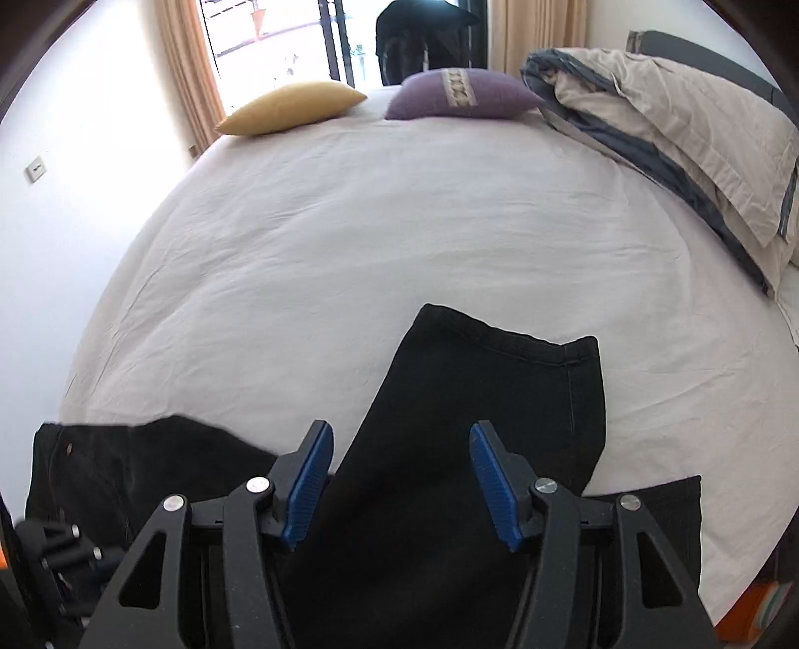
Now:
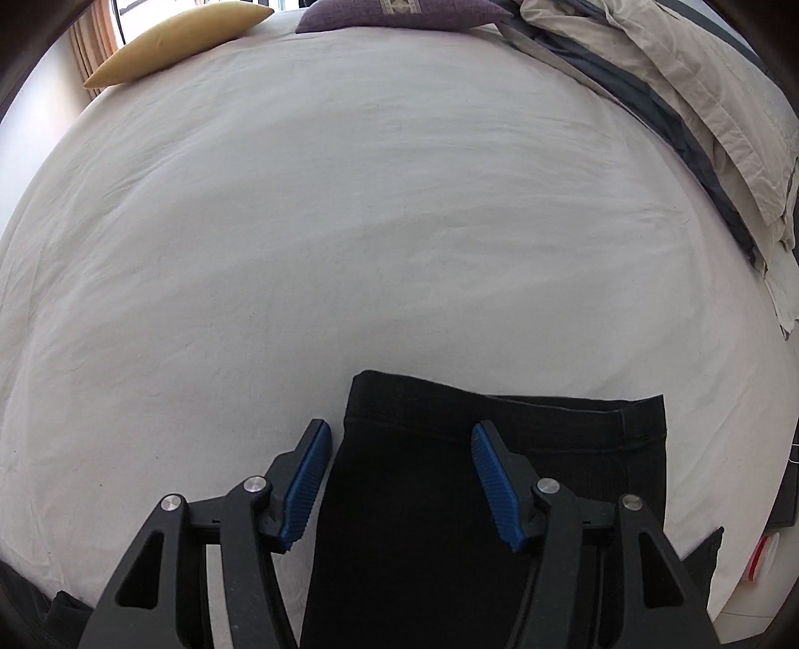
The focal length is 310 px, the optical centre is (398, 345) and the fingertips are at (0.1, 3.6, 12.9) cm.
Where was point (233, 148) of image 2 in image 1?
[357, 208]
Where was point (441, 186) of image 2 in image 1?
[473, 238]
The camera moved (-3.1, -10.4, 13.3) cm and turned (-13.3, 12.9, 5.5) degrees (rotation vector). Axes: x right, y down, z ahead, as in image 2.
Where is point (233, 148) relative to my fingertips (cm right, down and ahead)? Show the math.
Same point in image 1: (357, 208)
Lens distortion: too large to triangulate
Estimated depth ≈ 17.9 cm
Right of the camera ≈ -12.8 cm
Down from the camera ≈ -15.4 cm
Offset = (right, down, depth) - fingertips = (-12.8, -15.4, 17.9) - (0.1, 3.6, 12.9) = (-12.9, -19.0, 5.0) cm
Between the fingers? no
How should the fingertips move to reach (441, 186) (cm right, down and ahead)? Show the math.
Same point in image 1: (473, 238)
Lens distortion: noticeable, but triangulation still works here
Without the rotation = (473, 238) rotated by (13.3, -12.9, -5.5) degrees = (391, 149)
Shift in x = 391 - 441 = -50 px
Pixels from centre = 391 - 398 = -7 px
Depth = (focal length * move right - pixels from centre * move ahead) / shift = (310 * (-3.1) - (-7) * 13.3) / (-50) = (-961 - (-93.1)) / (-50) = -867.9 / (-50) = 17.4 cm
Right of the camera ≈ 2.7 cm
Down from the camera ≈ -9.9 cm
Offset = (right, down, depth) - fingertips = (2.7, -9.9, 17.4) - (0.1, 3.6, 12.9) = (2.6, -13.5, 4.5) cm
Between the fingers? no
